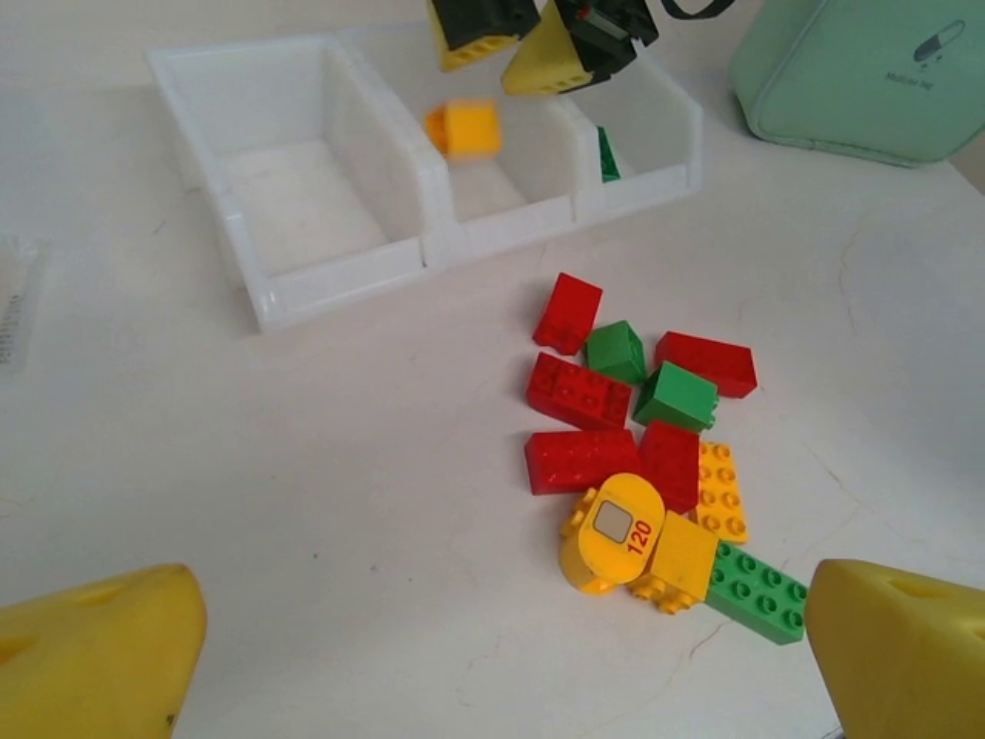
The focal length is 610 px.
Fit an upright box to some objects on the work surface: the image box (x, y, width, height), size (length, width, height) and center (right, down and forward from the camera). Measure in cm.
1. red toy block: [526, 353, 105, 77]; [6.3, 3.3, 2.2]; [5.1, 1.9, 37.8] cm
2. red toy block: [533, 273, 69, 83]; [4.2, 3.2, 3.2]; [4.9, -3.4, 40.5] cm

